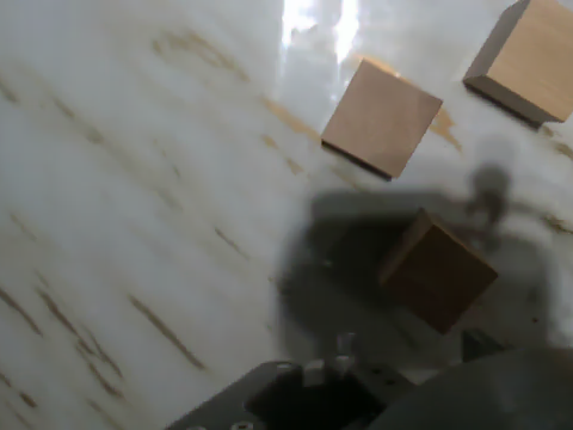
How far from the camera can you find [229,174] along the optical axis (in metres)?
0.421

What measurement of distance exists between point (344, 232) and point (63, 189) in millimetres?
222

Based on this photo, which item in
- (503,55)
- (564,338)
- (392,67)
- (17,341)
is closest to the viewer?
(503,55)

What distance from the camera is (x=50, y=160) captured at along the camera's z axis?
0.431 m

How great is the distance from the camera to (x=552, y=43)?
0.328m

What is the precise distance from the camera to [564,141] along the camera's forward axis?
0.394 m

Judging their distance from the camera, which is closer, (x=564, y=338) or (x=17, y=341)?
(x=564, y=338)

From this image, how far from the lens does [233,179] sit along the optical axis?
0.422 metres

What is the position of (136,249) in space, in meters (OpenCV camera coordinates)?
(-0.119, 0.027, 0.440)

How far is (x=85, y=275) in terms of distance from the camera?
0.448 m

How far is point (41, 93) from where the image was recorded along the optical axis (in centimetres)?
42.1

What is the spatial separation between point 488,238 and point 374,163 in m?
0.130

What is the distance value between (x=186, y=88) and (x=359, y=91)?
14.1 cm

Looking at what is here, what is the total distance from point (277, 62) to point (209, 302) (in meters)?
0.198

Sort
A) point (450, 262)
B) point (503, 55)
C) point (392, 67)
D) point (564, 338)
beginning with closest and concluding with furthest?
point (503, 55) → point (450, 262) → point (392, 67) → point (564, 338)

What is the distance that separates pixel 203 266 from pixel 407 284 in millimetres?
167

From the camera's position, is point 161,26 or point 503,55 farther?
point 161,26

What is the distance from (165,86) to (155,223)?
106 millimetres

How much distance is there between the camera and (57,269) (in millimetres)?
450

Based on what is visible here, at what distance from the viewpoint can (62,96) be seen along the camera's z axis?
42.1 centimetres

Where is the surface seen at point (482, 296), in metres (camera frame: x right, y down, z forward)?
(0.157, 0.066, 0.425)

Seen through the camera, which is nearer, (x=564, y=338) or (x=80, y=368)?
(x=564, y=338)

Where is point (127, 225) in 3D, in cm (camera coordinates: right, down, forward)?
(-12.6, 0.8, 43.6)
